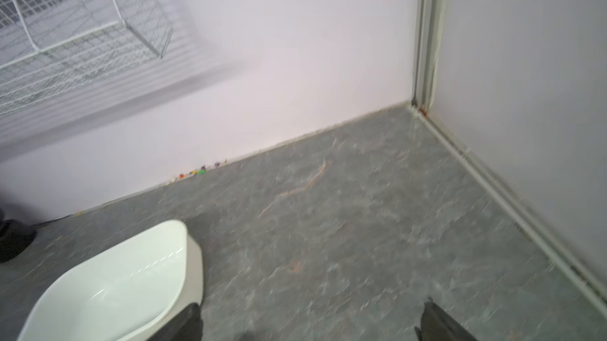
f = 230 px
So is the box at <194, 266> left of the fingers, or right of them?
left
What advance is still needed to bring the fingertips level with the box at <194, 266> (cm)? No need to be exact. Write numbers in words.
twenty centimetres
